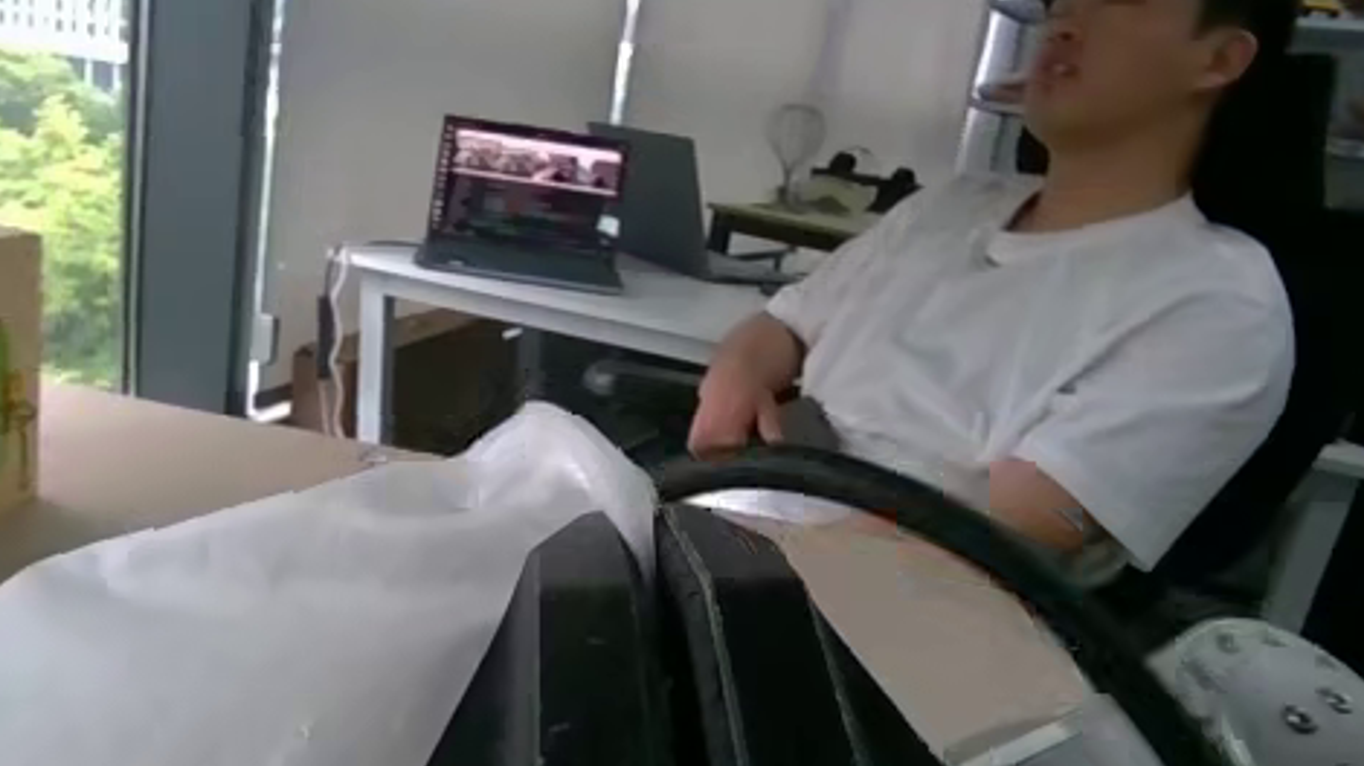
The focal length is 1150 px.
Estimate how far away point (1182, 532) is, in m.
0.89
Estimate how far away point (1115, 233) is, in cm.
89.5
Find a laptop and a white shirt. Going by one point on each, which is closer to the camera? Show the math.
Laptop: at (529, 198), depth ≈ 126.8 cm
White shirt: at (1115, 352), depth ≈ 87.7 cm
Comparison: 87.7 < 126.8
Closer: white shirt
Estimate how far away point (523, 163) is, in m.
1.26
